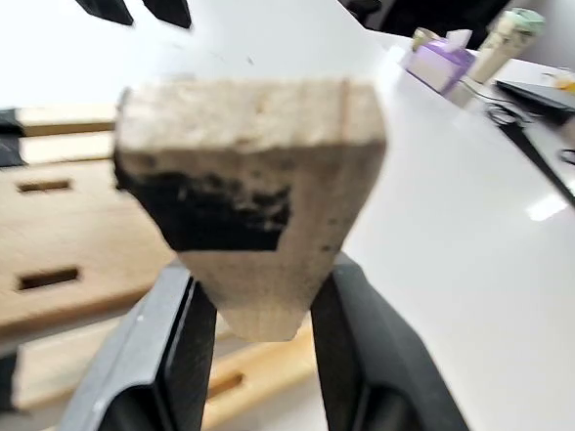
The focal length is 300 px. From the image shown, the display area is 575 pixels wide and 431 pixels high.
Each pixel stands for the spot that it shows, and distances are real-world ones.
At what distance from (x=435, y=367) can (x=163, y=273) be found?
0.202 ft

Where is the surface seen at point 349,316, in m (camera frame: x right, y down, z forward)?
(0.013, 0.021, 0.061)

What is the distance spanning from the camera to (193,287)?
0.066m

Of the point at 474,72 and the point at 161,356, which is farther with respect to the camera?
the point at 474,72

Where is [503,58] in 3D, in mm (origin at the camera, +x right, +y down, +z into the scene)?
(448, -326, 655)

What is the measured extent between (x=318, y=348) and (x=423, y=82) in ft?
2.297

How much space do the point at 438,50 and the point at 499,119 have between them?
0.180 meters

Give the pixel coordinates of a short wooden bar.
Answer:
(251, 178)

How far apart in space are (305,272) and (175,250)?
0.088 ft

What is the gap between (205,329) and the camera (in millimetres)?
71

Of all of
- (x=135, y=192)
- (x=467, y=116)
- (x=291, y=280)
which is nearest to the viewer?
(x=135, y=192)

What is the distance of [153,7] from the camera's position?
22.9cm

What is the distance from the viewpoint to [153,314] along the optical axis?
0.195 ft

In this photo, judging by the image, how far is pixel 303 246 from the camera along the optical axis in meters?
0.055

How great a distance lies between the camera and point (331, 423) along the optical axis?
0.217ft

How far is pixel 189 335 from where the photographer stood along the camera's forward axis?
61 millimetres

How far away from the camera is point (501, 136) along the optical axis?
576mm

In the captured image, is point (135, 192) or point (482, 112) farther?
point (482, 112)
